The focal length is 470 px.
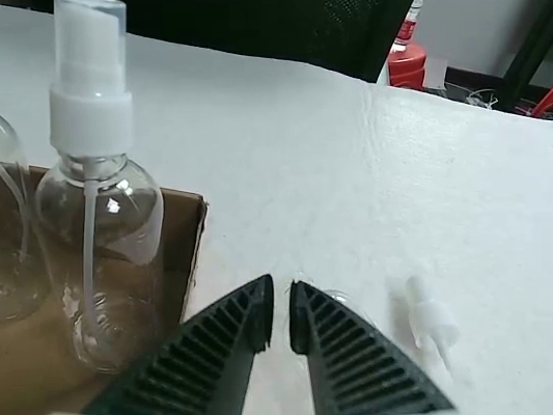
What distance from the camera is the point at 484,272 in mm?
301

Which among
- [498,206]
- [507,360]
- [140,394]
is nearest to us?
[140,394]

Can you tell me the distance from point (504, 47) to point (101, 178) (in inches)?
90.15

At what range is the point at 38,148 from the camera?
0.31m

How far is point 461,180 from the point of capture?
37.3 cm

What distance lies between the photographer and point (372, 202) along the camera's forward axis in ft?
1.08

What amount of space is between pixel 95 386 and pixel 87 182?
108mm

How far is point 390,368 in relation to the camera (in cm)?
9.3

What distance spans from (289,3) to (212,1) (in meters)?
0.09

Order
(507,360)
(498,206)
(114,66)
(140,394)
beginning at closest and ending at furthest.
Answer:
1. (140,394)
2. (114,66)
3. (507,360)
4. (498,206)

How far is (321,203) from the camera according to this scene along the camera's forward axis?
0.32 meters

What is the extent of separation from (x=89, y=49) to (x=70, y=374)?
0.499 feet

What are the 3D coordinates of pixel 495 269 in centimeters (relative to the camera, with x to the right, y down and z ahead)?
(14.7, 4.1, 30.6)

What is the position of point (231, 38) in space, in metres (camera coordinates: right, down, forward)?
(-0.057, -0.216, 0.612)

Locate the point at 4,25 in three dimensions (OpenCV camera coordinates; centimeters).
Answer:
(-22.9, -15.3, 41.2)

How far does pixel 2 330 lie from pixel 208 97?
22.9 cm

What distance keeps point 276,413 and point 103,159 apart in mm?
137

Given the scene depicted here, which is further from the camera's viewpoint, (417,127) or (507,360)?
(417,127)

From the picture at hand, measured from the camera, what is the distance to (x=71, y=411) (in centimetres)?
20.5

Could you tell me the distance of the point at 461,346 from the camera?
254 millimetres

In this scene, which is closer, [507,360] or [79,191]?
[79,191]

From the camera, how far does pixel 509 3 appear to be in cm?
193.7

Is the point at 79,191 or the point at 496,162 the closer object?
the point at 79,191
